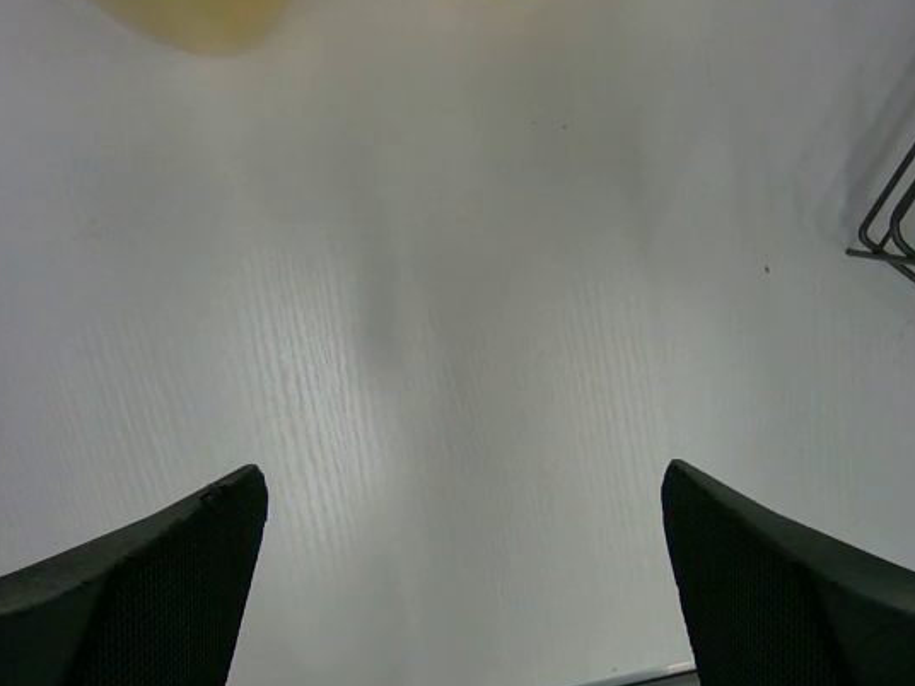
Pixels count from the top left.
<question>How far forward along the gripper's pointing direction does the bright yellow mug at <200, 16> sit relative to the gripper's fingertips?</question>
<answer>~22.7 cm</answer>
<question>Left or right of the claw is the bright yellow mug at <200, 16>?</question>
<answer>Left</answer>
